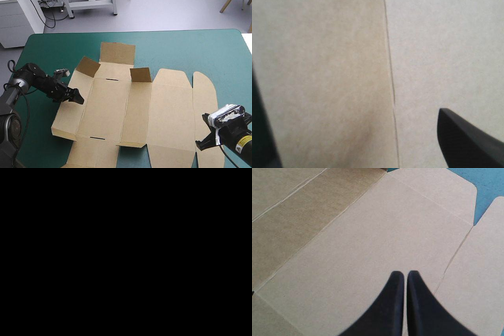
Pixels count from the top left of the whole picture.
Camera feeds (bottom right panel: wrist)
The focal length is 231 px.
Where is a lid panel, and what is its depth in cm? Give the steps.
Position in the image: (393, 232)
Edges: (300, 330), (439, 206)
Apparent size = sqrt((439 - 300)^2 + (330 - 206)^2) = 186 px
True size: about 27.9 cm
Depth = focal length * true size / apparent size = 231 * 27.9 / 186 = 34.6 cm
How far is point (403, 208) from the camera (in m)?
0.397
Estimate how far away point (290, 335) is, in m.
0.269
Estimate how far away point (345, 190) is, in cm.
40.2
